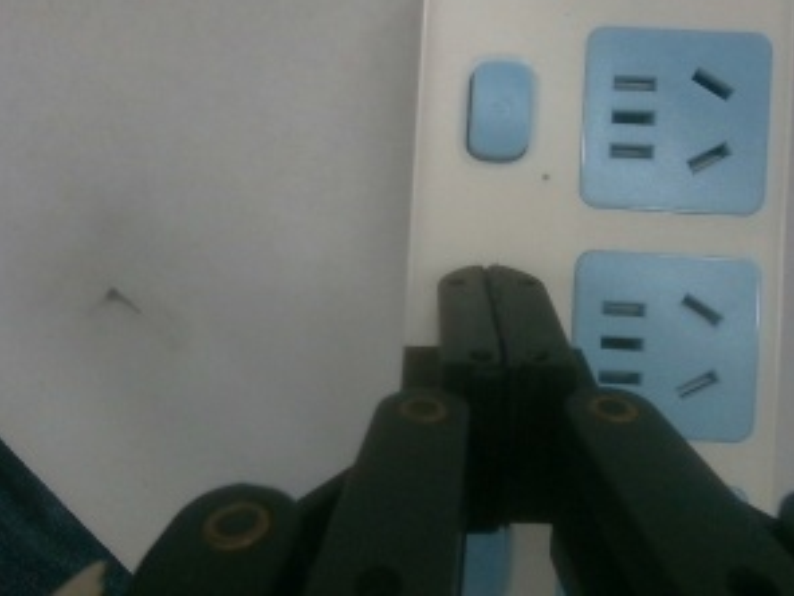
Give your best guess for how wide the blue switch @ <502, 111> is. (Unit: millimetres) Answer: 12
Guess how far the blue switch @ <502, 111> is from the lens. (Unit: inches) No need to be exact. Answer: 4
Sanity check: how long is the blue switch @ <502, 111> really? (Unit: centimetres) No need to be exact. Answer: 2
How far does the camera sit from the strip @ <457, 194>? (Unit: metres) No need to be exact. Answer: 0.11
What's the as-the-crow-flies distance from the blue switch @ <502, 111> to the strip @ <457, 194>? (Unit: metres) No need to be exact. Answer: 0.02
